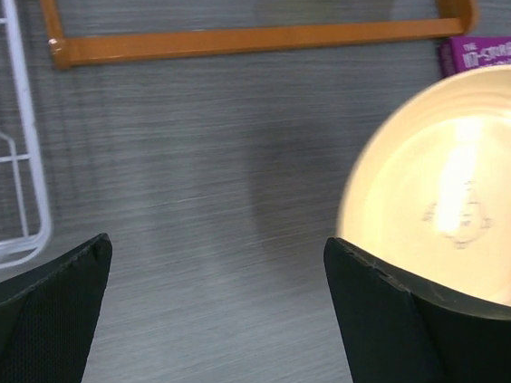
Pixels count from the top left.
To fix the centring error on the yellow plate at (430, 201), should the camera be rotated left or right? right
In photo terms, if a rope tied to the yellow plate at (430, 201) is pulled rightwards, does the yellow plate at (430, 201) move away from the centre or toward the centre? away from the centre
